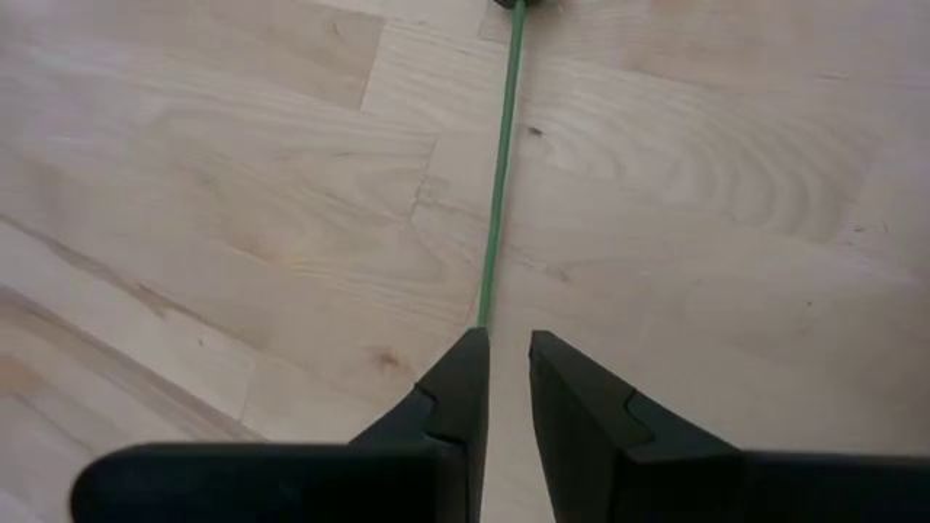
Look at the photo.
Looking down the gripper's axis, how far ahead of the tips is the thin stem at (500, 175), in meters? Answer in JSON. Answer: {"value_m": 0.122}
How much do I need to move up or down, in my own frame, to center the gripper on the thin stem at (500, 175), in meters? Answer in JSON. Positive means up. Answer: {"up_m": 0.018}
